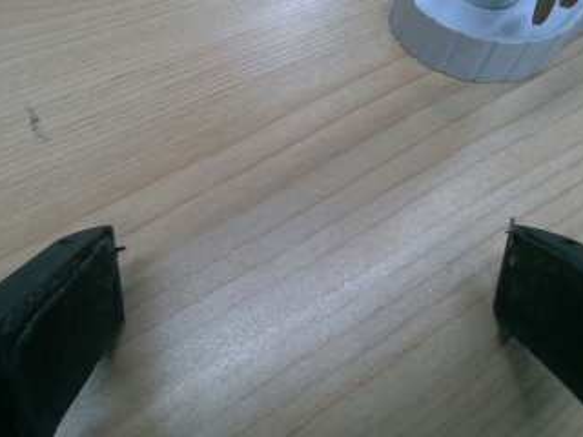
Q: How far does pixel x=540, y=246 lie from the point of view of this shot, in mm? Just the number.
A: 77
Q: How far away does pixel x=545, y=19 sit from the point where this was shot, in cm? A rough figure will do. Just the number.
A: 12
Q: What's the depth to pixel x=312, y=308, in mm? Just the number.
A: 96
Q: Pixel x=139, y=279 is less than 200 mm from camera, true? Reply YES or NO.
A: YES
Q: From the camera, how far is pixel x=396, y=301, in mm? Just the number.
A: 98
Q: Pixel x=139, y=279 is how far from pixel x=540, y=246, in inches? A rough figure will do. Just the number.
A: 3
